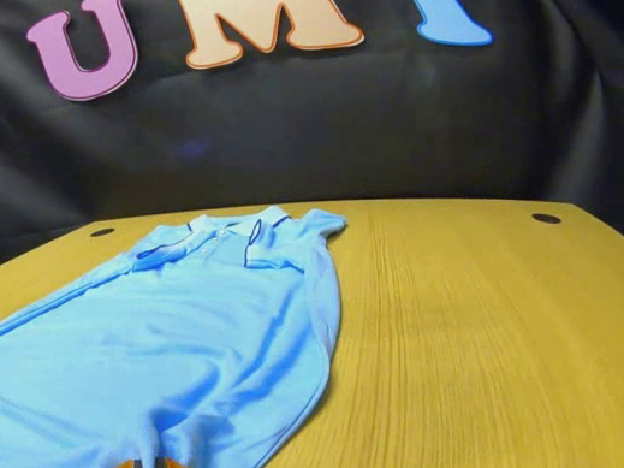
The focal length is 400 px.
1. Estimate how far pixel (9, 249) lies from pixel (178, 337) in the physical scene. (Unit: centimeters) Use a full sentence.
In the real scene, pixel (178, 337) and pixel (9, 249) are separated by 89.0 cm, point to point.
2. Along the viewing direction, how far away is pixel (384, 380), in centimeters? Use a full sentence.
In camera coordinates, pixel (384, 380) has a depth of 23.6 cm.
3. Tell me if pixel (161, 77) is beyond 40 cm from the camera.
yes
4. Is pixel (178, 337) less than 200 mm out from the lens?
no
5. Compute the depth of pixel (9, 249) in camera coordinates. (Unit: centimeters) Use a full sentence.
The camera sees pixel (9, 249) at a depth of 81.9 cm.
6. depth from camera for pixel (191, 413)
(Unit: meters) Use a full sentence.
The distance between the lens and pixel (191, 413) is 0.194 m.
